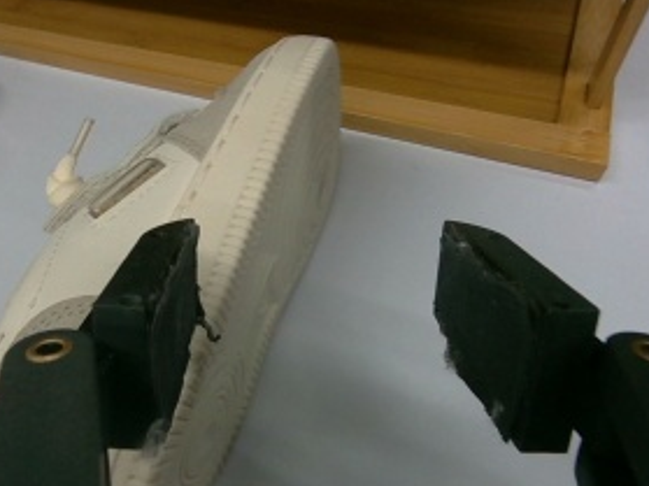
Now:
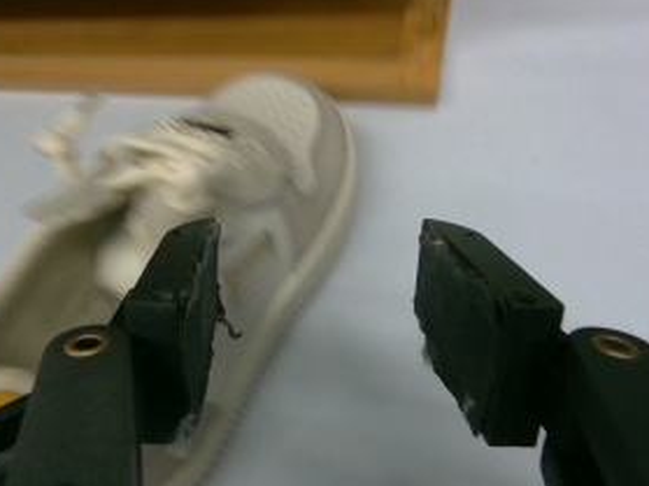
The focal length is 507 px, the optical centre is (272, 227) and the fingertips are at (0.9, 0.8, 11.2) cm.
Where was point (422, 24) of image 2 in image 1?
[590, 94]
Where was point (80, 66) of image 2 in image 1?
[212, 71]
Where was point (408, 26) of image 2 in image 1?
[571, 92]
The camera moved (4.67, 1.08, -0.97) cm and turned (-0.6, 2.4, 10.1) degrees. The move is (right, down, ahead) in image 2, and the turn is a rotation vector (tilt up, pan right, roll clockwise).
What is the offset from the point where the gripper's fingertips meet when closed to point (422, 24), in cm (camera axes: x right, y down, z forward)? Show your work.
Match in image 1: (590, 94)
Lens distortion: small
Without the rotation = (590, 94) rotated by (0.6, -2.4, -10.1) degrees = (534, 41)
Shift in x = 534 − 422 = 112 px
Pixels from centre = 534 − 272 = 262 px
Depth = (focal length × move right − pixels from centre × move ahead) ÷ shift = (507 × 4.67 − 262 × (-0.97)) ÷ 112 = (2367.69 − (-254.14)) ÷ 112 = 2621.83 ÷ 112 = 23.4 cm
Right of the camera = (x − centre x) × depth ÷ focal length = (422 − 272) × 23.4 ÷ 507 = 6.9 cm
Down from the camera = (y − centre y) × depth ÷ focal length = (24 − 227) × 23.4 ÷ 507 = -9.4 cm
Offset = (right, down, depth) − fingertips = (6.9, -9.4, 23.4) − (0.9, 0.8, 11.2) = (6.0, -10.2, 12.2) cm
If I closed now, would that point be between the fingertips? no
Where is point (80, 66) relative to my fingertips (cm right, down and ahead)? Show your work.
Match in image 1: (212, 71)
Lens distortion: small
Without the rotation = (212, 71) rotated by (0.6, -2.4, -10.1) degrees = (163, 79)
Shift in x = 163 − 80 = 83 px
Pixels from centre = 163 − 272 = -109 px
Depth = (focal length × move right − pixels from centre × move ahead) ÷ shift = (507 × 4.67 − (-109) × (-0.97)) ÷ 83 = (2367.69 − 105.73) ÷ 83 = 2261.96 ÷ 83 = 27.3 cm
Right of the camera = (x − centre x) × depth ÷ focal length = (80 − 272) × 27.3 ÷ 507 = -10.3 cm
Down from the camera = (y − centre y) × depth ÷ focal length = (66 − 227) × 27.3 ÷ 507 = -8.7 cm
Offset = (right, down, depth) − fingertips = (-10.3, -8.7, 27.3) − (0.9, 0.8, 11.2) = (-11.2, -9.5, 16.1) cm
If I closed now, would that point be between the fingertips? no
